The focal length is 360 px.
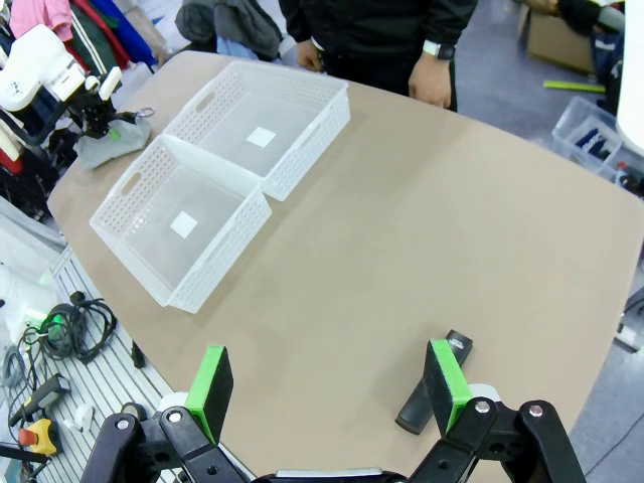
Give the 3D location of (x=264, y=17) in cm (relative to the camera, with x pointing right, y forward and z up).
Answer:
(-36.9, 197.1, 145.3)

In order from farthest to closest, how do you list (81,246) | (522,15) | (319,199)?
1. (522,15)
2. (81,246)
3. (319,199)

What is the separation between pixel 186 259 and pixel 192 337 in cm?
13.1

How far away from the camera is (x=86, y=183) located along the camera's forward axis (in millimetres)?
769

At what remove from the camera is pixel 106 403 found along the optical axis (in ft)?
2.095

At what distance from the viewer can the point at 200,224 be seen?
22.92 inches

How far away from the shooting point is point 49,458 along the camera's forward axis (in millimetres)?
526

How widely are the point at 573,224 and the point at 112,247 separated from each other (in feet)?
2.247

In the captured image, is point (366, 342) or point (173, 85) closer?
point (366, 342)

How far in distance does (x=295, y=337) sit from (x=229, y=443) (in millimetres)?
165

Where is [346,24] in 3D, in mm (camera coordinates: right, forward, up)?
(47, 625, 438)

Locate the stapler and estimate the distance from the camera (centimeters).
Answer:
(413,411), 35.8 centimeters

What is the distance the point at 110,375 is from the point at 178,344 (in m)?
0.328

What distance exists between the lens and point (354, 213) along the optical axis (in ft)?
1.682

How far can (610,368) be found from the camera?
1003 mm

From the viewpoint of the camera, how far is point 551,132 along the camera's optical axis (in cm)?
150.4

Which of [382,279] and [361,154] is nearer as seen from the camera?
[382,279]

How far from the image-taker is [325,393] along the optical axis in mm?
413
